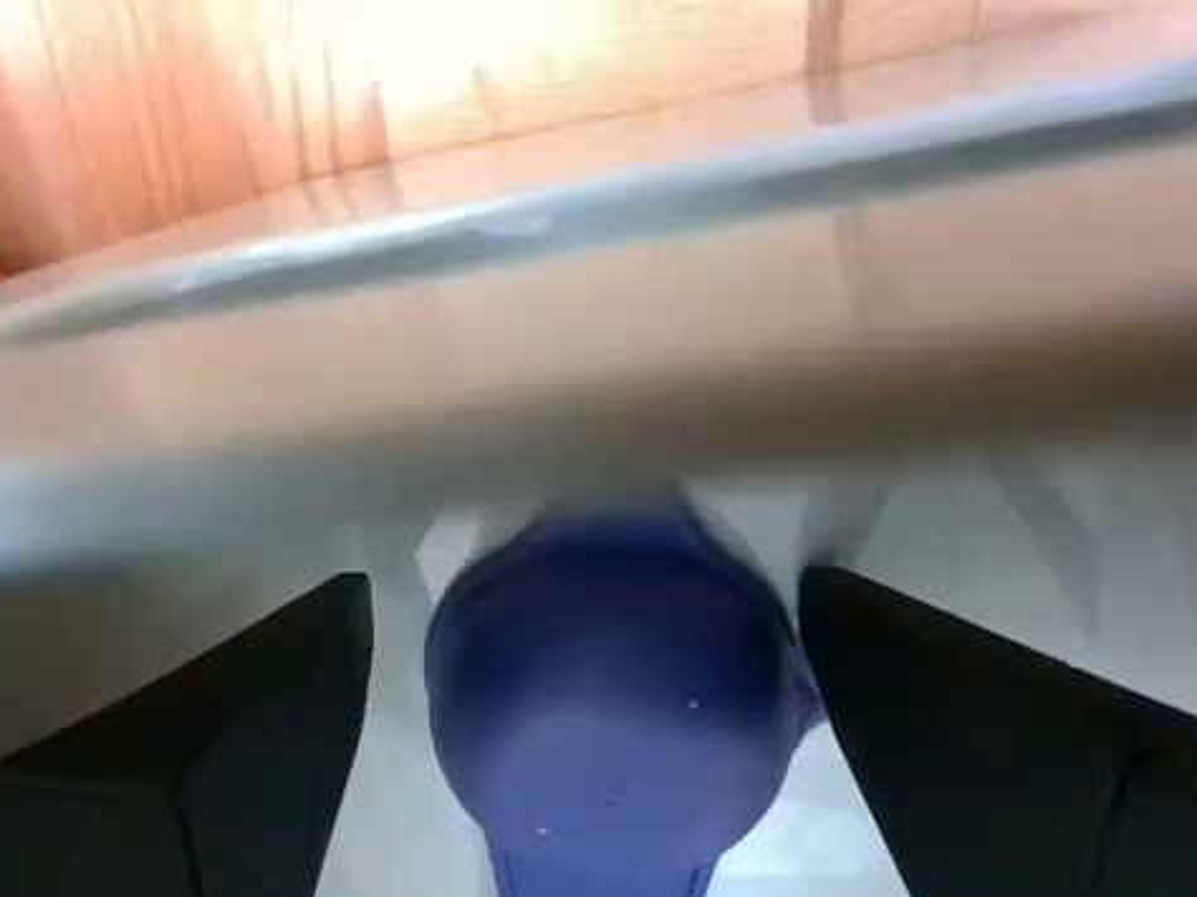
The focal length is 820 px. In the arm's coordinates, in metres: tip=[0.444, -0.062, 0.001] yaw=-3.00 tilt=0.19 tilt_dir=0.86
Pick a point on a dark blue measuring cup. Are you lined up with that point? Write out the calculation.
Dark blue measuring cup: at (612, 696)
Spot straight below the gripper: (588, 605)
Offset right in the image ≈ 0.004 m
Offset up in the image ≈ 0.002 m
Image right, in the arm's axes = (cos(yaw), sin(yaw)) = (cos(-3.00), sin(-3.00)) = (-0.990, -0.141)
Image up, in the arm's axes = (-sin(yaw), cos(yaw)) = (0.141, -0.990)
Move = offset right × image right + offset up × image up = 0.004 × (-0.990, -0.141) + 0.002 × (0.141, -0.990) = (-0.004, -0.003) m
Goal = tip + move = (0.444, -0.062) + (-0.004, -0.003) = (0.440, -0.065) m
Length of the move = √((-0.004)² + (-0.003)²) = 0.005 m
Lined up (within 0.02 m)? 0.005 < 0.02, so yes
